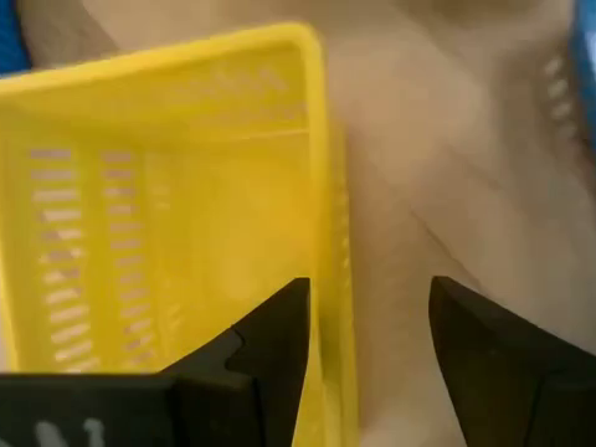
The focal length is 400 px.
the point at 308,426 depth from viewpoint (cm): 16.0
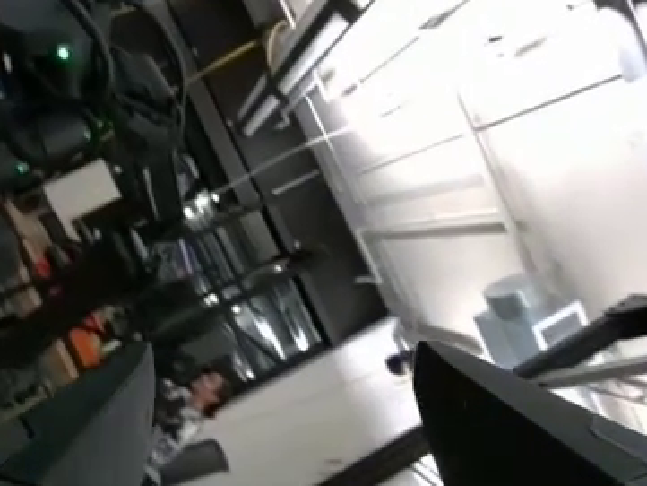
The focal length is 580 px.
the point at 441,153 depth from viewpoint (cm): 389.0
